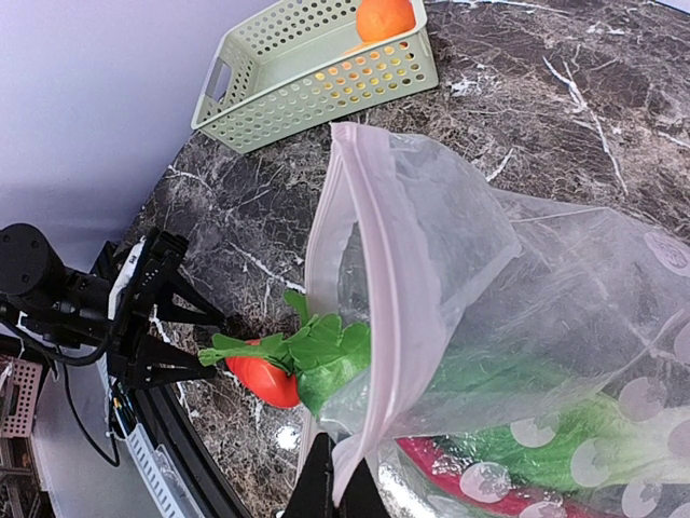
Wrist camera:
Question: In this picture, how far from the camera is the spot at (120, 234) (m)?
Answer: Somewhere near 0.617 meters.

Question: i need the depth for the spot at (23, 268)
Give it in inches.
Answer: 8.0 inches from the camera.

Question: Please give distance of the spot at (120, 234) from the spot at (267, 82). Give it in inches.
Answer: roughly 15.4 inches

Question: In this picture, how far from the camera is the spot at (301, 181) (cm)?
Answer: The depth is 39.5 centimeters.

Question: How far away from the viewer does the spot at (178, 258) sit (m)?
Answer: About 0.260 meters.

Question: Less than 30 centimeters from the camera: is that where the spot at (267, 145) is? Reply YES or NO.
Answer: NO

